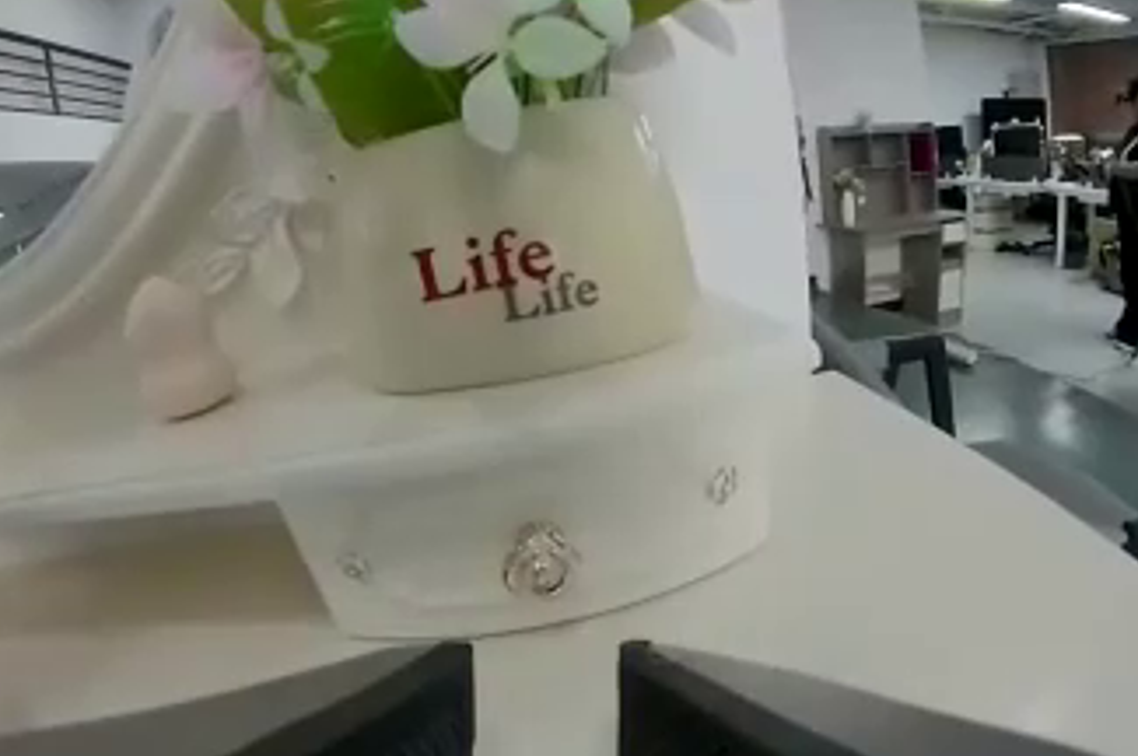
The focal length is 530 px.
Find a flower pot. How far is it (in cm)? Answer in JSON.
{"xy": [537, 260], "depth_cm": 14.1}
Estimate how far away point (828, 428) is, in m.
0.269
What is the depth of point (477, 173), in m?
0.136
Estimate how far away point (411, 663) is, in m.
0.095
